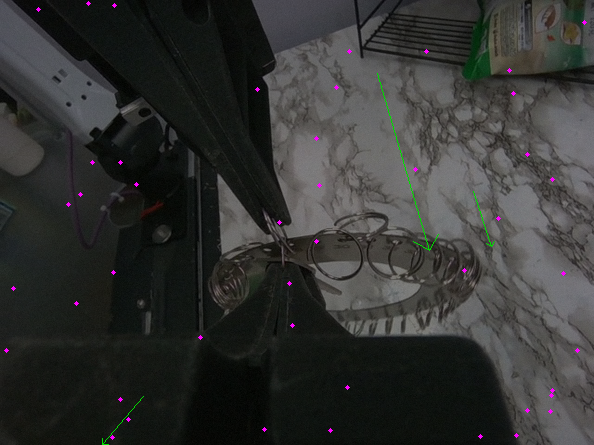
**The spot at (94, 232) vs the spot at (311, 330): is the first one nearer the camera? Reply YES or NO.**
NO

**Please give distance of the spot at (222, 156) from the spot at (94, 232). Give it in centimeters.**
Somewhere around 52.1 cm.

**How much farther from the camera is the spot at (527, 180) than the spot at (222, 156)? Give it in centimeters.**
Around 28.3 cm deeper.

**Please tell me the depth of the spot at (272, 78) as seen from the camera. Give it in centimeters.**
Looks like 64.6 cm.

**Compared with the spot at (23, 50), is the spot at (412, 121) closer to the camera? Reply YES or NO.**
NO

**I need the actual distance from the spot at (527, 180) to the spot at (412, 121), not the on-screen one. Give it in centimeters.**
Roughly 16.8 cm.

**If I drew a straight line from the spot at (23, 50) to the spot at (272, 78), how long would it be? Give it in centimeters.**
I'd say 36.9 cm.

